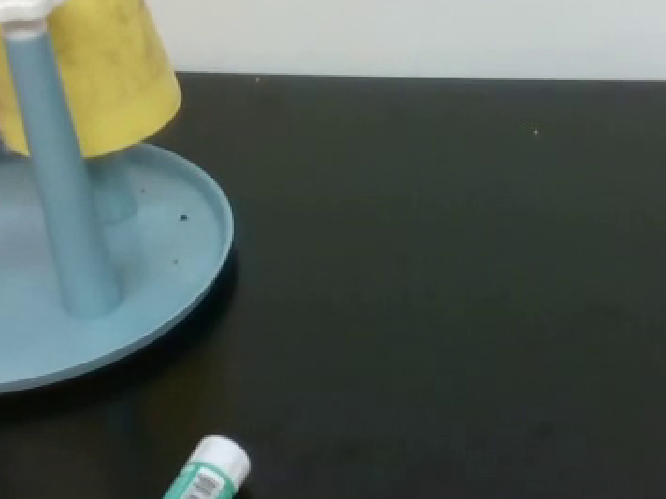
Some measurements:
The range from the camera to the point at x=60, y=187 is 17.6 inches.
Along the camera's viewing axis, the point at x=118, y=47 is 17.9 inches out.
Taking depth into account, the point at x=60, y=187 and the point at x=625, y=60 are 14.3 inches apart.
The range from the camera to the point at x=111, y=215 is 20.6 inches.
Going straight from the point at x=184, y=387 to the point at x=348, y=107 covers 9.2 inches.
